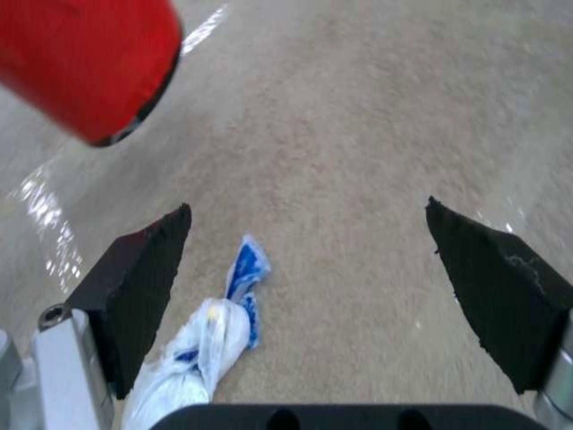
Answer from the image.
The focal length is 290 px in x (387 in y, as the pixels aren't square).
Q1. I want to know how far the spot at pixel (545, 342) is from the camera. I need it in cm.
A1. Roughly 7.2 cm from the viewpoint.

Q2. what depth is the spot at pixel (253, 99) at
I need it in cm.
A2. Roughly 49.0 cm.

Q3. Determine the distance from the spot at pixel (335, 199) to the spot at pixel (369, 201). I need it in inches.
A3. It comes to 1.7 in.

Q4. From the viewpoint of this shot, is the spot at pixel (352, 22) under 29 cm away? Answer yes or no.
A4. no

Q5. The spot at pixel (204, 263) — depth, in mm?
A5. Its depth is about 367 mm.

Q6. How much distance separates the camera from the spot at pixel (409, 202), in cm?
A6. Roughly 34.3 cm.

